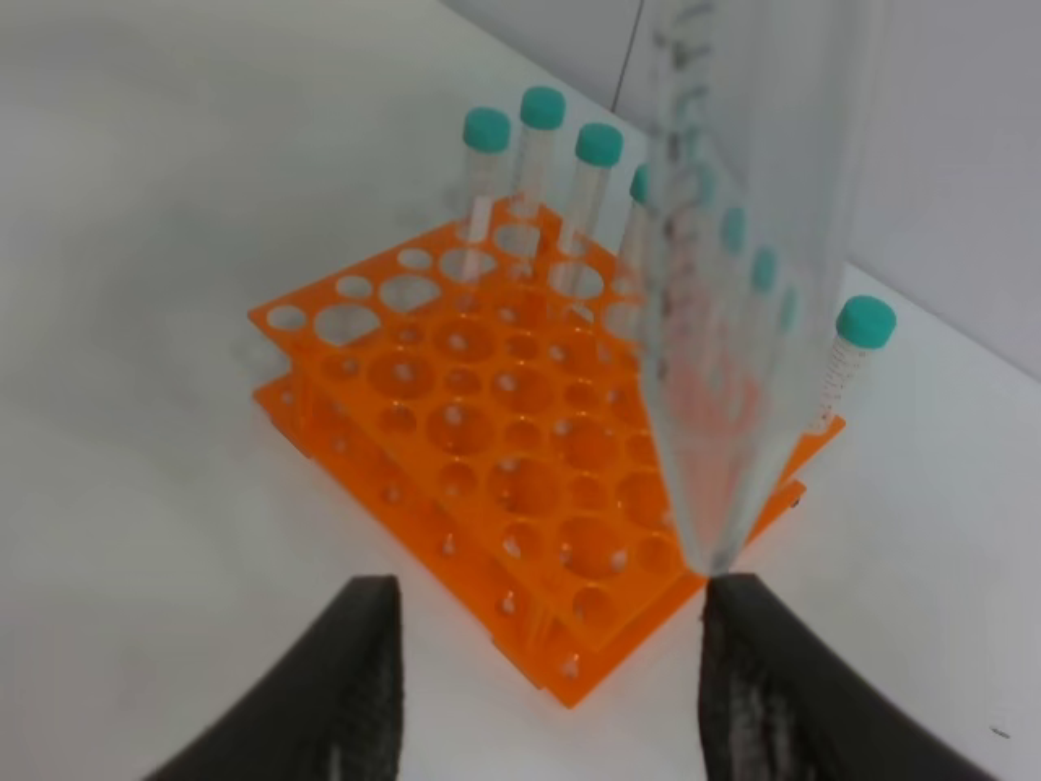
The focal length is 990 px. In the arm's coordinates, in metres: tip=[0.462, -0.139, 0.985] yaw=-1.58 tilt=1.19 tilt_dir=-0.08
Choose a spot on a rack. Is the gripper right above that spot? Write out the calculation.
Rack: pixel (488, 472)
Where the gripper would land: below the image
Offset right in the image ≈ 0.025 m
Offset up in the image ≈ 0.190 m
Image right, in the arm's axes = (cos(yaw), sin(yaw)) = (cos(-1.58), sin(-1.58)) = (-0.009, -1.000)
Image up, in the arm's axes = (-sin(yaw), cos(yaw)) = (1.000, -0.009)
Move = offset right × image right + offset up × image up = 0.025 × (-0.009, -1.000) + 0.190 × (1.000, -0.009) = (0.190, -0.027) m
Goal = tip + move = (0.462, -0.139) + (0.190, -0.027) = (0.652, -0.166) m
Distance to move = √(0.190² + (-0.027)²) = 0.192 m
Lined up (within 0.02 m)? 0.192 ≥ 0.02, so no
